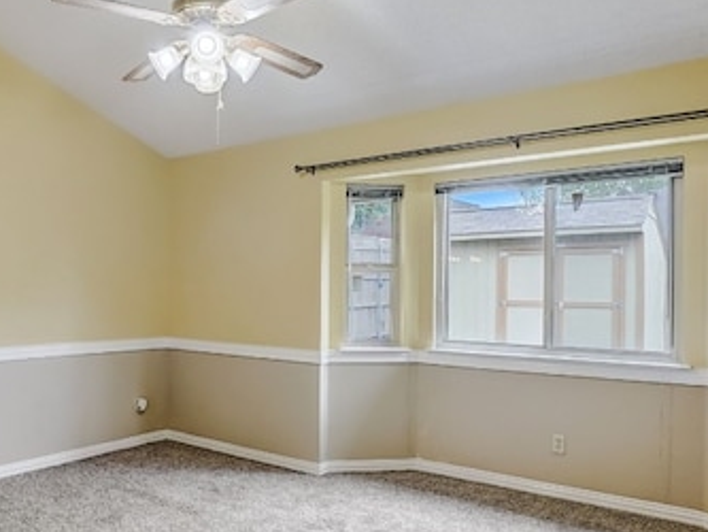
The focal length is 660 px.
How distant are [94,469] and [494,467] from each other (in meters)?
2.66

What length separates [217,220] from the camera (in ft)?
16.6

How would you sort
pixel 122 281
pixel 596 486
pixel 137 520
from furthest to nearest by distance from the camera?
pixel 122 281 > pixel 596 486 > pixel 137 520

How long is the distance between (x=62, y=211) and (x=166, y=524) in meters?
2.34

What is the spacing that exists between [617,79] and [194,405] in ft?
12.0

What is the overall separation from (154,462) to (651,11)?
3.95m

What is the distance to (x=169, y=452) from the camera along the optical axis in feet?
15.9

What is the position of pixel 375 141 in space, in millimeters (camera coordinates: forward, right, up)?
(4433, 120, 808)

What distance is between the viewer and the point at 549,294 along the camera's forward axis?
4432 millimetres

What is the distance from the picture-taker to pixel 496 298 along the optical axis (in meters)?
4.64

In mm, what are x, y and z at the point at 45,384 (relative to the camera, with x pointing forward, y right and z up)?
(4345, -2144, -821)

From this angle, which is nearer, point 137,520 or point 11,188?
point 137,520

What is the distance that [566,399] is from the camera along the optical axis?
4161mm

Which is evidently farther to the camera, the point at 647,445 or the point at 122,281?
the point at 122,281

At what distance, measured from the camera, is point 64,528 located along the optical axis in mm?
3245

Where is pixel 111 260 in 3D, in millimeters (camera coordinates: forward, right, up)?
(4840, -1842, 40)

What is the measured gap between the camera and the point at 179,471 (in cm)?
437

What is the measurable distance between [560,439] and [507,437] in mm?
321

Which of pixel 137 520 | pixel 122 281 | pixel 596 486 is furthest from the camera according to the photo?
pixel 122 281

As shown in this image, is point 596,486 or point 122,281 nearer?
point 596,486

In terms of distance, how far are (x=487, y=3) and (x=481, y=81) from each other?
682mm

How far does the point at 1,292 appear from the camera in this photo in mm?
4091

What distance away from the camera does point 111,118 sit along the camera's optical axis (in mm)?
4793
